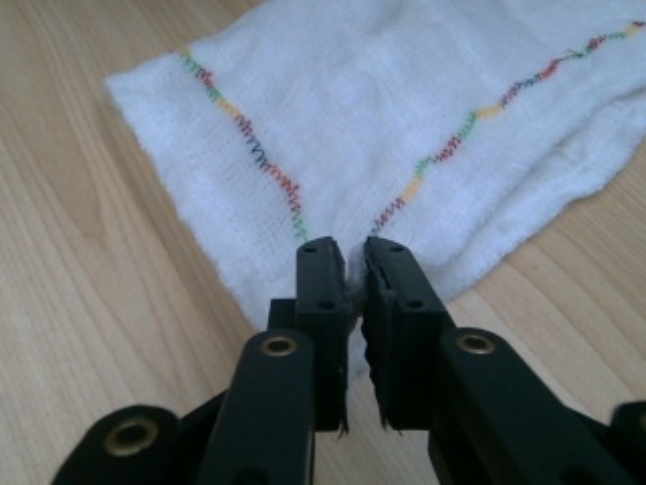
what is distance of the cloth @ (x=370, y=112) to the camera
[m] Use a full sentence.
Answer: The distance from the camera to the cloth @ (x=370, y=112) is 0.152 meters.
If you stretched a string from the spot at pixel (x=548, y=241) straight to the cloth @ (x=370, y=112), how long would it be, in m? Use a full sentence.
Answer: The spot at pixel (x=548, y=241) and the cloth @ (x=370, y=112) are 0.079 meters apart.
How far away does the spot at pixel (x=600, y=344) sit from the point where this was shot, in m? Use a full sentence.
Answer: The spot at pixel (x=600, y=344) sits 0.144 meters from the camera.
what is distance of the spot at pixel (x=473, y=338) to the camera
[m] Use a full sentence.
Answer: Seen from the camera, the spot at pixel (x=473, y=338) lies at a depth of 0.070 meters.
So how far away from us is the spot at pixel (x=548, y=241) in this picture, in m? Use a full sentence.
Answer: Seen from the camera, the spot at pixel (x=548, y=241) lies at a depth of 0.159 meters.
The spot at pixel (x=600, y=344) from the spot at pixel (x=49, y=164), distance, in m? Use a full sentence.
Answer: The estimated distance from the spot at pixel (x=49, y=164) to the spot at pixel (x=600, y=344) is 0.189 meters.
Depth reading at the spot at pixel (x=636, y=128), in m? Use a full sentence.
Answer: Looking through the camera, the spot at pixel (x=636, y=128) is about 0.185 meters away.
